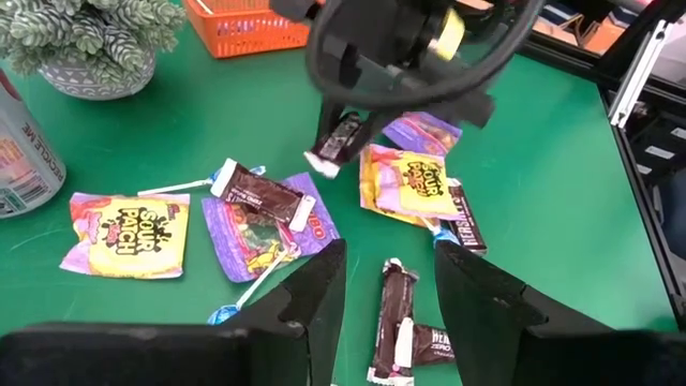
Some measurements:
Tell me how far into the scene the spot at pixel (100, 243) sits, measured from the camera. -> 0.225 metres.
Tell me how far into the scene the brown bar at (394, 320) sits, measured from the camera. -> 0.243 metres.
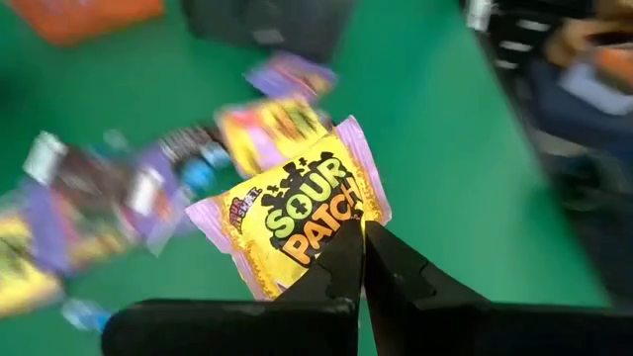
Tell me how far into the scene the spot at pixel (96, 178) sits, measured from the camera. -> 0.222 metres.
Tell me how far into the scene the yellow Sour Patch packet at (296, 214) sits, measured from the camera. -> 0.107 metres.
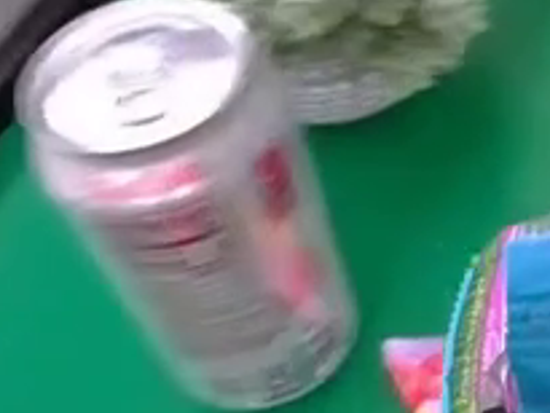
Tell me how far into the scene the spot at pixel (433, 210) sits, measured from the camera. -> 0.329 metres.
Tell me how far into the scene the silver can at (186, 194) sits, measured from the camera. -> 0.209 metres.
